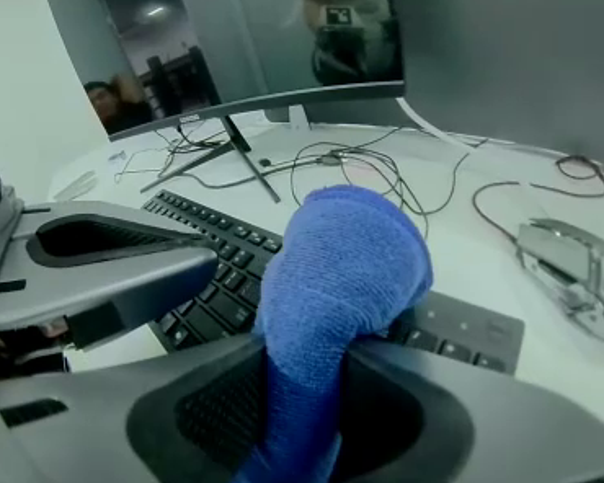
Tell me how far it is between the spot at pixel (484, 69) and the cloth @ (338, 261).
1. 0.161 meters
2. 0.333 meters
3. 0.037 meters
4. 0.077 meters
2
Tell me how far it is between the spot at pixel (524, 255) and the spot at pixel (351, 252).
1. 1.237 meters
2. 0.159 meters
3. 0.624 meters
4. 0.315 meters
2
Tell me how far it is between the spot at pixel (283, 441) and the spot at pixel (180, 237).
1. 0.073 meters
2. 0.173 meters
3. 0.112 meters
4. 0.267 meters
3
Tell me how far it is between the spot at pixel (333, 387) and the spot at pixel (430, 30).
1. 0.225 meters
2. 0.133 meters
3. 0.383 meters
3
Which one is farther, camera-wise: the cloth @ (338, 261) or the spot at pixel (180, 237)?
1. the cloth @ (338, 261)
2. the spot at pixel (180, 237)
2
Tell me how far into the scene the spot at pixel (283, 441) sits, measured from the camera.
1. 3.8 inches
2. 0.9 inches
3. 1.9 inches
1
